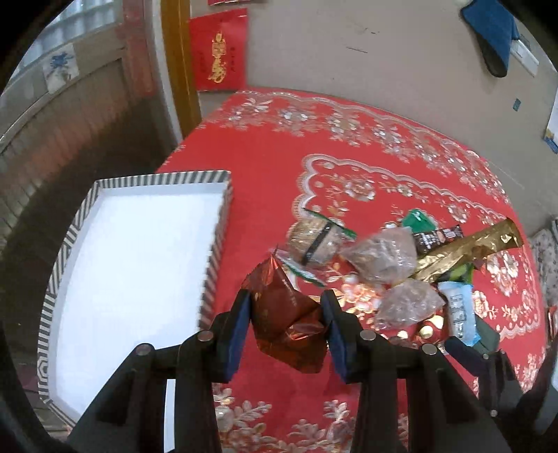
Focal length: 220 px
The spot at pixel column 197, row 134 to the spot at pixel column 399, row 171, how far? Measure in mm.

369 mm.

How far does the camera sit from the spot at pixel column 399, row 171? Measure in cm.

31.9 cm.

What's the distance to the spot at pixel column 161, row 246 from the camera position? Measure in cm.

21.3 cm.

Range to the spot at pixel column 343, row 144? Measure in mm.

340 mm.

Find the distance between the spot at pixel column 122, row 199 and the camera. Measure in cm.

24.2 cm.

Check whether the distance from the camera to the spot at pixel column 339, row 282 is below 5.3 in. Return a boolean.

False

